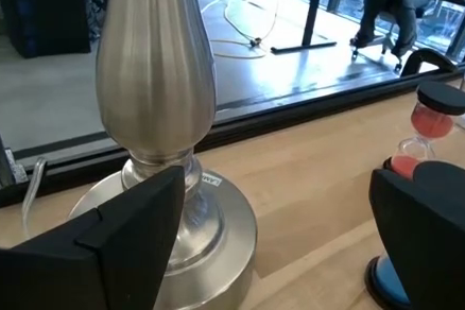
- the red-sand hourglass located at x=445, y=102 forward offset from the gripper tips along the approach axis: 180 mm
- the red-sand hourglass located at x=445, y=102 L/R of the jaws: right
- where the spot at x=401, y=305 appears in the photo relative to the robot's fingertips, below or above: below
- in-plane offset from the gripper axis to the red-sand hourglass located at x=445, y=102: right 158 mm / down 27 mm
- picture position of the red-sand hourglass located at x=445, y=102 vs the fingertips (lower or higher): higher
